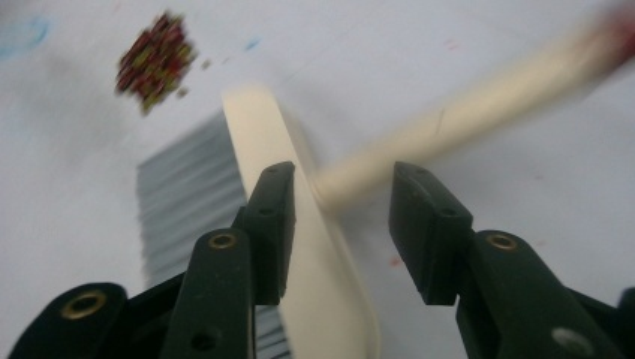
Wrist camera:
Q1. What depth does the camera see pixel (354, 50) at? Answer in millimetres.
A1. about 223 mm

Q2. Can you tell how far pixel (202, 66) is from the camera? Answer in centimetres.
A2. about 23.1 cm

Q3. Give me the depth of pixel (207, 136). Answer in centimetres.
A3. about 20.4 cm

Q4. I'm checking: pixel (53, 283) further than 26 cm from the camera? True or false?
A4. false

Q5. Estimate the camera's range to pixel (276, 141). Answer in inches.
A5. about 6.7 in

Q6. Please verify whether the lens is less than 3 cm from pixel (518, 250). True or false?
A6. false

